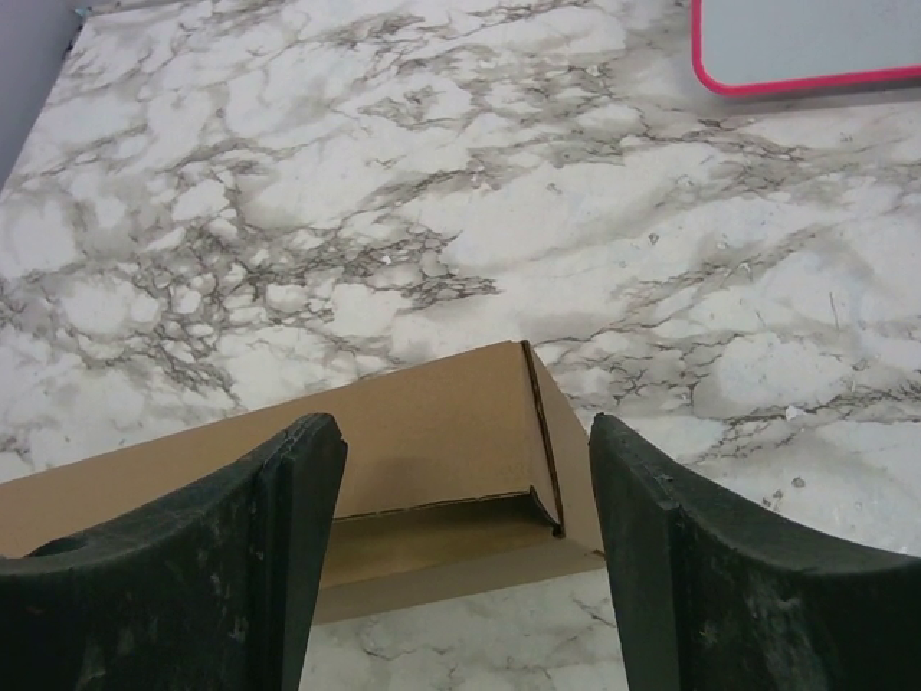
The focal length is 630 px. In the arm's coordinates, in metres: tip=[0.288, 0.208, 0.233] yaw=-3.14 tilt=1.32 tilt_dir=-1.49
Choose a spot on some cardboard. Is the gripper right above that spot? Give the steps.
Cardboard: pixel (482, 425)
Going straight down, the gripper lands at: (492, 453)
Gap right in the image ~ -0.004 m
Gap up in the image ~ 0.010 m
Image right, in the arm's axes = (cos(yaw), sin(yaw)) = (cos(-3.14), sin(-3.14)) = (-1.000, -0.002)
Image up, in the arm's axes = (-sin(yaw), cos(yaw)) = (0.002, -1.000)
Move = gap right * image right + gap up * image up = -0.004 * (-1.000, -0.002) + 0.010 * (0.002, -1.000) = (0.004, -0.010) m
Target = tip + move = (0.288, 0.208) + (0.004, -0.010) = (0.292, 0.198) m
Distance to move = sqrt(0.004**2 + (-0.010)**2) = 0.011 m
Lined up (within 0.02 m)? 0.011 < 0.02, so yes
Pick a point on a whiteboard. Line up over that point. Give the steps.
Whiteboard: pixel (770, 43)
Going straight down, the gripper lands at: (492, 453)
Gap right in the image ~ 0.133 m
Gap up in the image ~ 0.277 m
Image right, in the arm's axes = (cos(yaw), sin(yaw)) = (cos(-3.14), sin(-3.14)) = (-1.000, -0.002)
Image up, in the arm's axes = (-sin(yaw), cos(yaw)) = (0.002, -1.000)
Move = gap right * image right + gap up * image up = 0.133 * (-1.000, -0.002) + 0.277 * (0.002, -1.000) = (-0.132, -0.277) m
Target = tip + move = (0.288, 0.208) + (-0.132, -0.277) = (0.156, -0.069) m
Distance to move = sqrt((-0.132)**2 + (-0.277)**2) = 0.307 m
Lined up before moving (within 0.02 m)? 0.307 >= 0.02, so no
